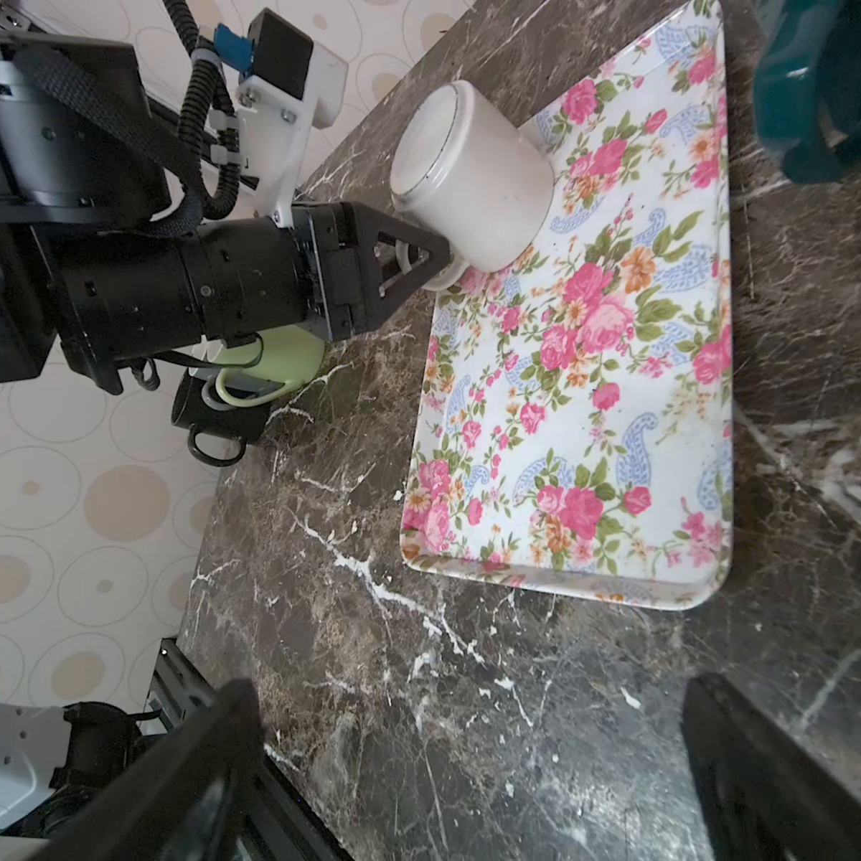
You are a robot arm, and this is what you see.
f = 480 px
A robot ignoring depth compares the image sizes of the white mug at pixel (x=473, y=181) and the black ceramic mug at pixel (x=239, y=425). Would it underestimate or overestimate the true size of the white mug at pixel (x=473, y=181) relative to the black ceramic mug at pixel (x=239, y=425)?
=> overestimate
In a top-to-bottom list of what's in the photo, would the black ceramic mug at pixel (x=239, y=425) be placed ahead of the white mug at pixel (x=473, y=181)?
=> no
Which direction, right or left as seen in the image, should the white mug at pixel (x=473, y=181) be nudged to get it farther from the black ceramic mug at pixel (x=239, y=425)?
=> right
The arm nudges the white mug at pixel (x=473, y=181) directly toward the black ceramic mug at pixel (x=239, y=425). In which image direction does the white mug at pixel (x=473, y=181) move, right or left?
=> left
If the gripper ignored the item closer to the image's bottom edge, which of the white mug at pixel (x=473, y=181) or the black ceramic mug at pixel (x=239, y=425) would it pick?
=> the white mug
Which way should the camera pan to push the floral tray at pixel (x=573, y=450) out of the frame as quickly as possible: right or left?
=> left
